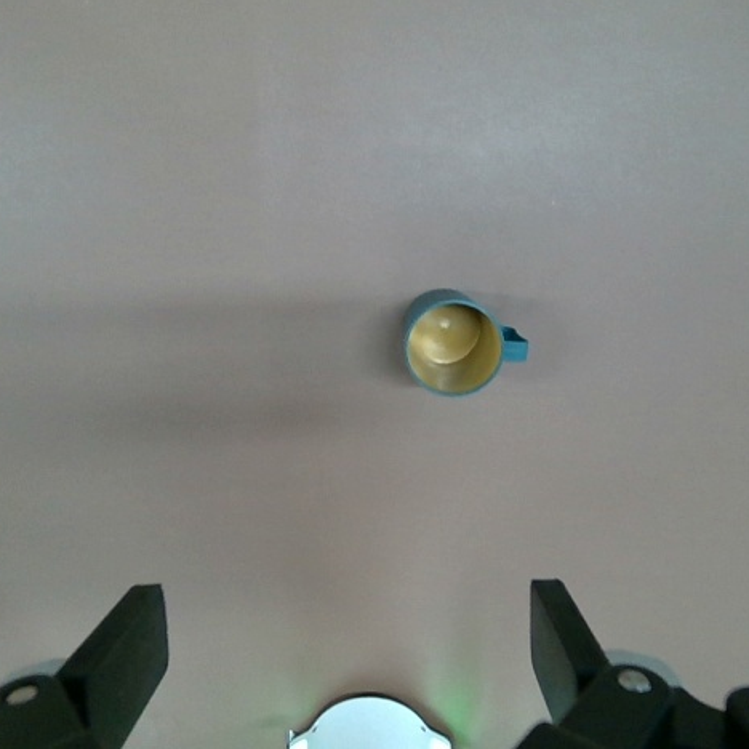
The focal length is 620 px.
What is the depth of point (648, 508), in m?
0.65
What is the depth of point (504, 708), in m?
0.72
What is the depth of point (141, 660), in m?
0.14
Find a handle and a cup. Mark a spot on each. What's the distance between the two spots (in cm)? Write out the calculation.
Handle: pixel (516, 348), depth ≈ 53.2 cm
Cup: pixel (458, 348), depth ≈ 60.6 cm
Gap across the image ≈ 4.1 cm
Depth gap = 60.6 - 53.2 = 7.4 cm
Total distance = √(gap across the image² + depth gap²) = √(4.1² + 7.4²) = 8.5 cm
